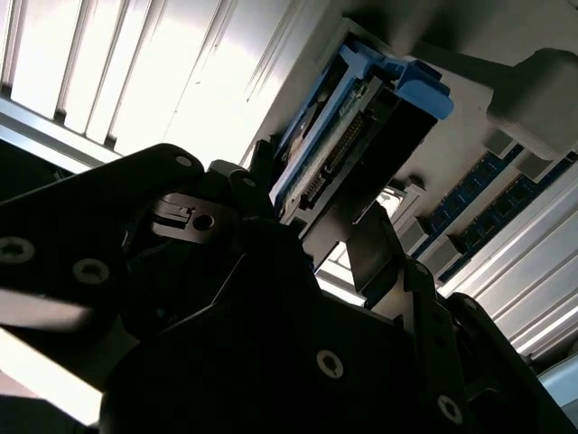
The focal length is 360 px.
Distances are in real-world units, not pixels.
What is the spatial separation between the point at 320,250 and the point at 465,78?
100 millimetres

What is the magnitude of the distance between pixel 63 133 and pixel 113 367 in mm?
275

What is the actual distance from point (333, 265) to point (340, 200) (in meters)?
0.220

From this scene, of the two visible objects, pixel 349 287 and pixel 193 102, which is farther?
pixel 349 287

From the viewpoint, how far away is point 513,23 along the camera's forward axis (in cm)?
22.8

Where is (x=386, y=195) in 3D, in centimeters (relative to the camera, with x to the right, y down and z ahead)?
(7.6, -1.5, 27.8)

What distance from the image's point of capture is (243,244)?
3.63 inches

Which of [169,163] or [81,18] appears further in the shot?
[81,18]

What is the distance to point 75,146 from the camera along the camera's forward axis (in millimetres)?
283

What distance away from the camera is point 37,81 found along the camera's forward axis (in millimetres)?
259

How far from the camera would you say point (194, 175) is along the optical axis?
0.103 m

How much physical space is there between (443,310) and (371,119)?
2.39 inches

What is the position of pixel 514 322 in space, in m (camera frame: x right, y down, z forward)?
(0.237, 0.112, 0.370)

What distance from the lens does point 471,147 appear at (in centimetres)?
26.9

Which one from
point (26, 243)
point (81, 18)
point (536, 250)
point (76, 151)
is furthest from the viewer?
point (536, 250)

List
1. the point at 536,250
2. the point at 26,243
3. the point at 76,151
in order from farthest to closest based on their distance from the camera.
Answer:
the point at 536,250
the point at 76,151
the point at 26,243

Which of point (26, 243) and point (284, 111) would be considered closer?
point (26, 243)

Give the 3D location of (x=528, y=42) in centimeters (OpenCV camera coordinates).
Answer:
(15.9, -11.4, 23.3)

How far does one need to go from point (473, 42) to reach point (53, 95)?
11.84 inches

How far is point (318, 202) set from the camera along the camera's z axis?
0.420 ft

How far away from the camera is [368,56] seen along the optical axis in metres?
0.141

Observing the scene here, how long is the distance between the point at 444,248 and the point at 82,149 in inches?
12.23

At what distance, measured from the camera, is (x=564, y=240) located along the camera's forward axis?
318 mm
